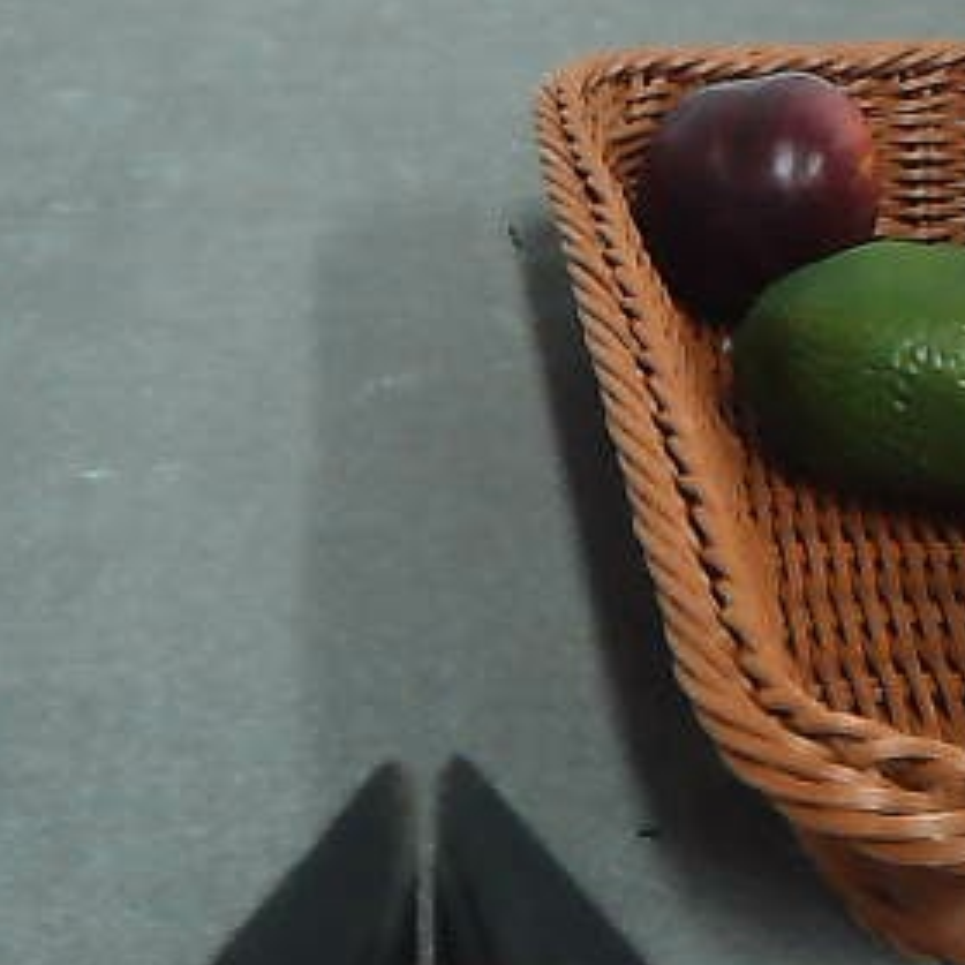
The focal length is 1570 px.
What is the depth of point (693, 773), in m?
0.287
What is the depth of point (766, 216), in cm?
37.9
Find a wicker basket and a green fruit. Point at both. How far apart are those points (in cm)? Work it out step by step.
Wicker basket: at (904, 672), depth: about 29.7 cm
Green fruit: at (942, 375), depth: about 30.9 cm
Gap across the image: about 5.8 cm
Depth gap = 30.9 - 29.7 = 1.2 cm
Straight-line distance = sqrt(gap across the image^2 + depth gap^2) = sqrt(5.8^2 + 1.2^2) = 5.9 cm
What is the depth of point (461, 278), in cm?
45.3
